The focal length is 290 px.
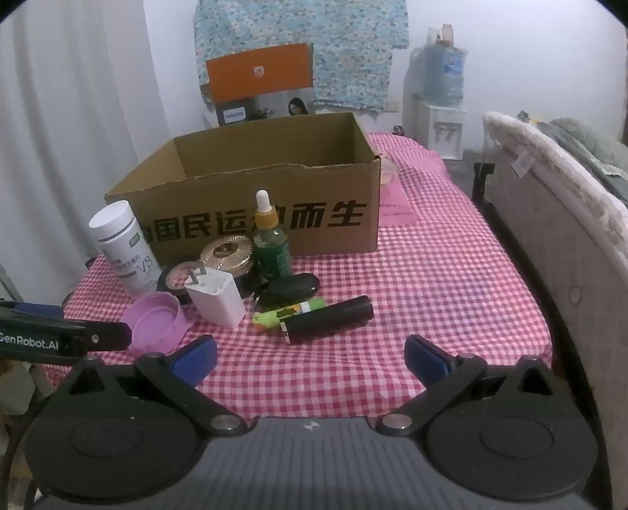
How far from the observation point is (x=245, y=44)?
136.8 centimetres

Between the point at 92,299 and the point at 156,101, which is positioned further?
the point at 156,101

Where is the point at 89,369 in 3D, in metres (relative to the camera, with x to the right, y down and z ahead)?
(-0.066, 0.030, 0.065)

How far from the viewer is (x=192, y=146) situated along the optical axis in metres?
0.428

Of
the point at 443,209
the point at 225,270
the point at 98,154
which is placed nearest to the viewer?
the point at 225,270

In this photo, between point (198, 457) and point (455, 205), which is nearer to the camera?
point (198, 457)

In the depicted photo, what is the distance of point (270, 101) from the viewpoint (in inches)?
42.64

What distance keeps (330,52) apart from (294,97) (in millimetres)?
683

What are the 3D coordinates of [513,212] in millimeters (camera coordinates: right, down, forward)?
(513, -138, 611)

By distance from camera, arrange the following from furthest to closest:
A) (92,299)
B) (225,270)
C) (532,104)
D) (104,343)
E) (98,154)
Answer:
(532,104), (98,154), (92,299), (225,270), (104,343)

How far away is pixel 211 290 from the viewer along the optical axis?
0.231 m

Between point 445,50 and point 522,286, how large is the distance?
161.2 cm

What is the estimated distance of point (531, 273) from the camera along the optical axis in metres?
0.533

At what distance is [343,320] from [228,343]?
102mm

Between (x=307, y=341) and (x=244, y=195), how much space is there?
145 mm

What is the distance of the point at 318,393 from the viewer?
0.198 metres

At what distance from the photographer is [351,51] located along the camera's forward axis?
1402 millimetres

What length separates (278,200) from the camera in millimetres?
270

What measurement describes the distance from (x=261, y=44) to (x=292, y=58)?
2.276 ft

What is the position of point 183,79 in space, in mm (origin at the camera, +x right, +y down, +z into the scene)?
(-729, -1068, 1303)

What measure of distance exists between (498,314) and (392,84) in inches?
70.12

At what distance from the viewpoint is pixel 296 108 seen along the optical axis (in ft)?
3.653

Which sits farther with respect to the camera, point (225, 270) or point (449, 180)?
point (449, 180)
